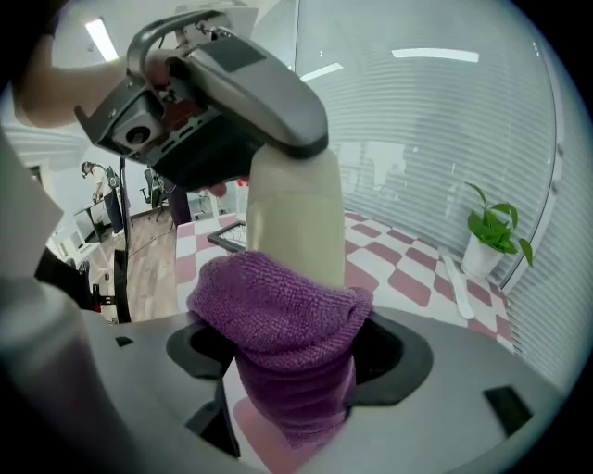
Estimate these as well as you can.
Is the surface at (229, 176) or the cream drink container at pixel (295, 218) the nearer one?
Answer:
cream drink container at pixel (295, 218)
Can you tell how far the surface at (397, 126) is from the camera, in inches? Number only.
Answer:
13.4
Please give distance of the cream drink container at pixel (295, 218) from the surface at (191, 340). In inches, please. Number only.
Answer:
2.7
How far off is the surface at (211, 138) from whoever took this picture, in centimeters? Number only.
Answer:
10.9
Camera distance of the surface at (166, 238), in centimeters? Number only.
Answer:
161.6
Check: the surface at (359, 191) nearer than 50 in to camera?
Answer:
Yes
